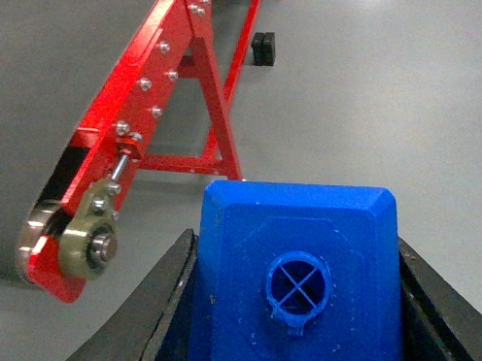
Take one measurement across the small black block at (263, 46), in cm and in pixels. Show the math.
Physical size ≈ 15.1 cm
Edges: (263, 32), (263, 65)
Size in the image = 65 - 32 = 33 px
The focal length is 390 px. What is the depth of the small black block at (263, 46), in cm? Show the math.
Depth = focal length × physical size / size in the image = 390 × 15.1 / 33 = 178.5 cm
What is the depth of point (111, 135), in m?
0.477
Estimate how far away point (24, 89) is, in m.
0.524
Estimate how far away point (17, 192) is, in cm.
40.8
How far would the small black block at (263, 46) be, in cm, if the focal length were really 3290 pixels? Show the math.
Depth = focal length × physical size / size in the image = 3290 × 15.1 / 33 = 1505.4 cm
